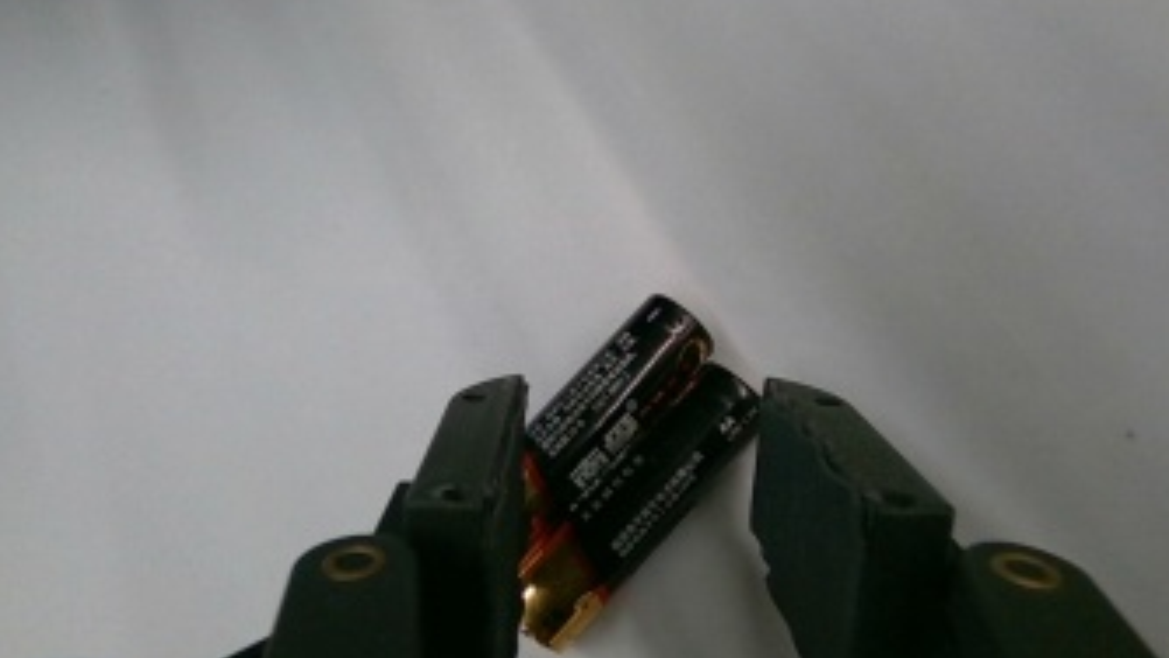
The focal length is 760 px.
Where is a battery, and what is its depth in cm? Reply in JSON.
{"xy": [586, 554], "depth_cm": 11.1}
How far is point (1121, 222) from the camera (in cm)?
12.3
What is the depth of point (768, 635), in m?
0.114
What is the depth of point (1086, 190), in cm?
12.6
